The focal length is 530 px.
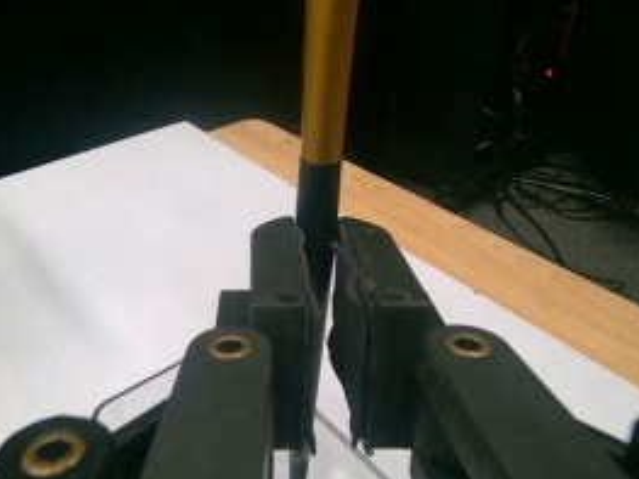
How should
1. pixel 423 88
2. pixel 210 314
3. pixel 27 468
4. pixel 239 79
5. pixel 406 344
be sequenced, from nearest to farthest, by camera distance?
pixel 27 468, pixel 406 344, pixel 210 314, pixel 239 79, pixel 423 88

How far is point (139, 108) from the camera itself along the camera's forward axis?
30.69 inches

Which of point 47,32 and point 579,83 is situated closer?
point 47,32

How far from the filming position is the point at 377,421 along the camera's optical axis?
3.17 inches

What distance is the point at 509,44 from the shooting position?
172.7 centimetres

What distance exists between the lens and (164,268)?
394mm

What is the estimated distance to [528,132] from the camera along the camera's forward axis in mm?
1904

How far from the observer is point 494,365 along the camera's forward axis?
0.212 ft

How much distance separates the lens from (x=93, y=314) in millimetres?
349

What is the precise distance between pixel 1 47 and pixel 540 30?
174.5cm

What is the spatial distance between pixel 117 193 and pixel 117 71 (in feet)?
1.133

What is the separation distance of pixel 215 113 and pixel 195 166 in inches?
15.30

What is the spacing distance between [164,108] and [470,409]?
828 mm

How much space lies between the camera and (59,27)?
662 mm

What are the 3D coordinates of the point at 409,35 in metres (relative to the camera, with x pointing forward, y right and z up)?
(1.548, 0.257, 0.592)

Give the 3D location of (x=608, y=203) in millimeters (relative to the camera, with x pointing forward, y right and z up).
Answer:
(1788, 925, 119)

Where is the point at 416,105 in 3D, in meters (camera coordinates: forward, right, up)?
(1.658, 0.296, 0.413)

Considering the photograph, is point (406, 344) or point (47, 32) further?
point (47, 32)

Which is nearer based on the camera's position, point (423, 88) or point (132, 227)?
point (132, 227)

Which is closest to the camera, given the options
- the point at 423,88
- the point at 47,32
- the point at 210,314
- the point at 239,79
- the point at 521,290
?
the point at 210,314

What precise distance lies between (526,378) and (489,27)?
5.208ft

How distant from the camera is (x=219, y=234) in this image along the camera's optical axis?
432 mm

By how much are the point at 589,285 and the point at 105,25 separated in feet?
2.189
